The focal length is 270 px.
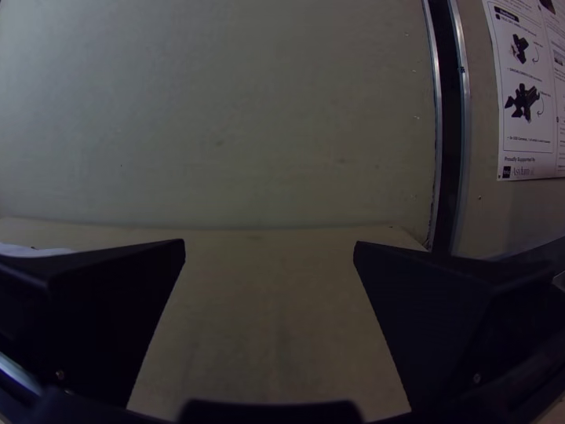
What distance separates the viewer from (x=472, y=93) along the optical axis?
1.615ft

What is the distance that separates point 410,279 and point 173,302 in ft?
1.040

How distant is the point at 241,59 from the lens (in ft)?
1.613

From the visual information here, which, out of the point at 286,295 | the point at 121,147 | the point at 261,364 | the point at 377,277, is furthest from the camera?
the point at 121,147

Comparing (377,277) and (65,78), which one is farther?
(65,78)

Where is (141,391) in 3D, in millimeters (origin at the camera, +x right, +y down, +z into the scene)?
(-121, 166, 178)

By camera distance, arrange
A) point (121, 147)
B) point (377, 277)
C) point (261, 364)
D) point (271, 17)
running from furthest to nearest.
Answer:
point (121, 147) > point (271, 17) > point (261, 364) > point (377, 277)

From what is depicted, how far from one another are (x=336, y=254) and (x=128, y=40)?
0.656 m

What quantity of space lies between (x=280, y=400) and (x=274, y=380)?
26 mm

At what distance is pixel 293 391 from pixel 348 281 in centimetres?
19.9

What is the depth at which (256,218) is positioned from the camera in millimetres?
589

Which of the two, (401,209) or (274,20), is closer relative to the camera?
(274,20)

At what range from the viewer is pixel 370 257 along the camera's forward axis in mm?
96

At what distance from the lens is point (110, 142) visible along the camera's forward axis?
0.535m

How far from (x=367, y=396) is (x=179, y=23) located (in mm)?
708

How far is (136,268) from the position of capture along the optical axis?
0.235ft

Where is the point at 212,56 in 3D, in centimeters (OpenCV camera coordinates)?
(-14.8, -32.5, 48.8)

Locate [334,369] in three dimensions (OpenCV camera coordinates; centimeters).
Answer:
(5.0, 15.0, 22.1)

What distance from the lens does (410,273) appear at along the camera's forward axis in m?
0.073

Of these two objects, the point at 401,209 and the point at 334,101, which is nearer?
the point at 334,101

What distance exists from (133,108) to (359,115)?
50.4 cm

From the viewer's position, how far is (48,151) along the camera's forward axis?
53.4 centimetres

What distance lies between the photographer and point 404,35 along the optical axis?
0.473m
